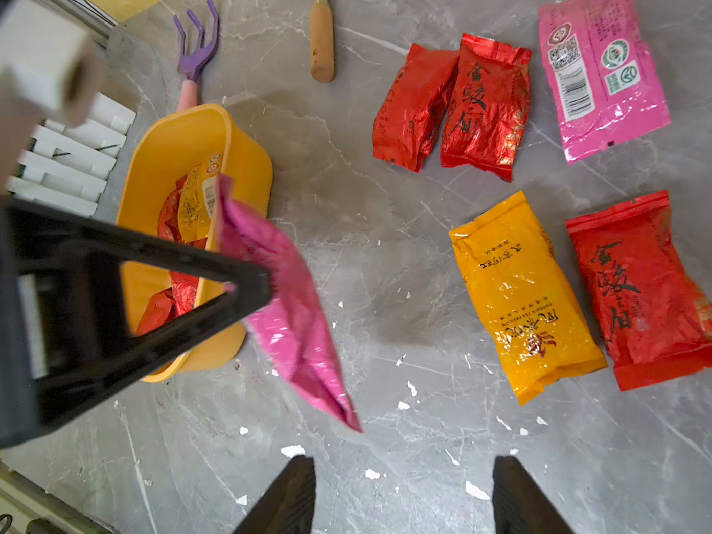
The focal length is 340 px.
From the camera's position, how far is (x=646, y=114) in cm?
17.5

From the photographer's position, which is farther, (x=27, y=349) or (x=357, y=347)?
(x=357, y=347)

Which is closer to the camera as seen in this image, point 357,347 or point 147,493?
point 357,347

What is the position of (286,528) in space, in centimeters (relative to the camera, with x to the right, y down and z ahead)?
(-1.5, 5.3, 7.5)

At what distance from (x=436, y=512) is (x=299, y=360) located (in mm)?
147

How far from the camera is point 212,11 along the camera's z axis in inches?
20.30

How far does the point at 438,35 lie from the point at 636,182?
20.8cm

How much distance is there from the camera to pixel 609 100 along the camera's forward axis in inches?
7.37

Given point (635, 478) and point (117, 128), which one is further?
point (117, 128)

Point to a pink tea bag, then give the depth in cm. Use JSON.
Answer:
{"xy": [289, 315], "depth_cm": 17.2}

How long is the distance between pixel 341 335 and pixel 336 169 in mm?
150

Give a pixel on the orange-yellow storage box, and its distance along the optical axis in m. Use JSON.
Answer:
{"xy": [193, 139], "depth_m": 0.410}

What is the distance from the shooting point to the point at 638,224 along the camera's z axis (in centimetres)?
17.7

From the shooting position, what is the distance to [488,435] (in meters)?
0.218

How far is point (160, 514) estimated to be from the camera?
0.370m

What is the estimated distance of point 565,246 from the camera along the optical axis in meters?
0.216

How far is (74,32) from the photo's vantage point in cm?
14.5

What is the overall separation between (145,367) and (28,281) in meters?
0.040

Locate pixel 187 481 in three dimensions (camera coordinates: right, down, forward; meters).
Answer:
(-0.165, 0.200, 0.359)
